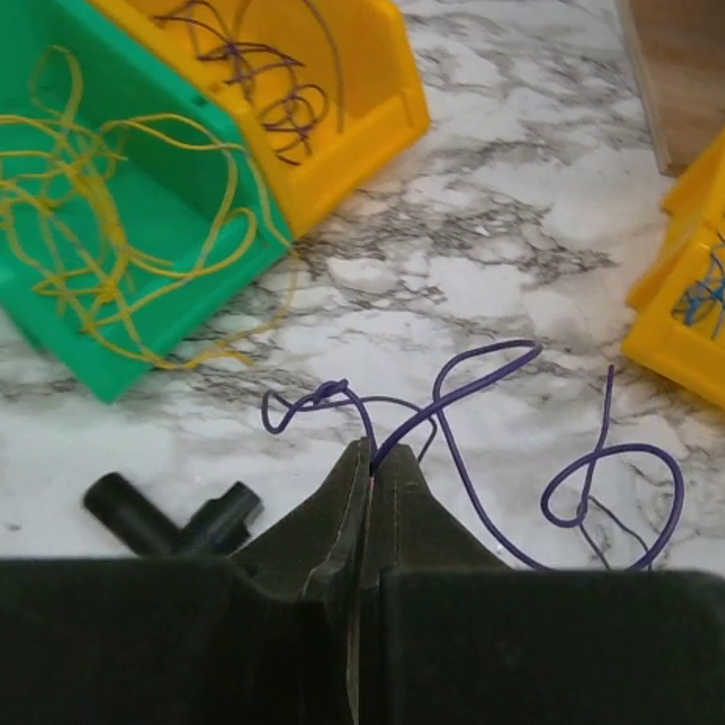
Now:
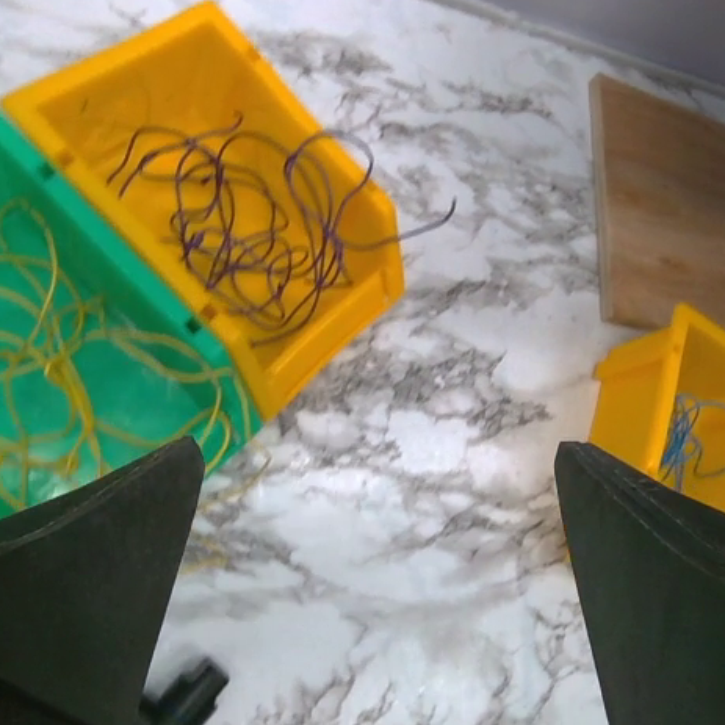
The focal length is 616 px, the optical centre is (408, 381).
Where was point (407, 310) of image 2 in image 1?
[438, 168]
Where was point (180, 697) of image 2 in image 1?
[210, 517]
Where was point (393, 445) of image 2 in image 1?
[437, 290]
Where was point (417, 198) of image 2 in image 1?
[438, 73]
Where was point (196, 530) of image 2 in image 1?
[224, 368]
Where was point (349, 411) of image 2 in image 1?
[384, 257]
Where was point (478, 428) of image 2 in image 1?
[532, 274]
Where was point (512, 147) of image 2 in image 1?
[533, 28]
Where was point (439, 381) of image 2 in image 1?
[481, 230]
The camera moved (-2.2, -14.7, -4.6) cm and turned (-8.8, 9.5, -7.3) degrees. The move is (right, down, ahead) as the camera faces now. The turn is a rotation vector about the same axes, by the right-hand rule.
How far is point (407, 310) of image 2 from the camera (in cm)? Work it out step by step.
Match in image 1: (438, 168)
Lens distortion: small
With the camera's turn undone = (438, 168) rotated by (8.8, -9.5, 7.3) degrees = (369, 54)
Disparity in y = 54 - 310 = -256 px
Pixels from centre = 54 - 381 = -327 px
Depth = (focal length * move down - pixels from centre * move ahead) / disparity = (616 * (-14.7) - (-327) * (-4.6)) / (-256) = (-9055.2 - 1504.2) / (-256) = -10559.4 / (-256) = 41.2 cm
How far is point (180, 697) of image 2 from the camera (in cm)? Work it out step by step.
Match in image 1: (210, 517)
Lens distortion: small
With the camera's turn undone = (210, 517) rotated by (8.8, -9.5, 7.3) degrees = (84, 392)
Disparity in y = 392 - 697 = -305 px
Pixels from centre = 392 - 381 = 11 px
Depth = (focal length * move down - pixels from centre * move ahead) / disparity = (616 * (-14.7) - 11 * (-4.6)) / (-305) = (-9055.2 - (-50.6)) / (-305) = -9004.6 / (-305) = 29.5 cm
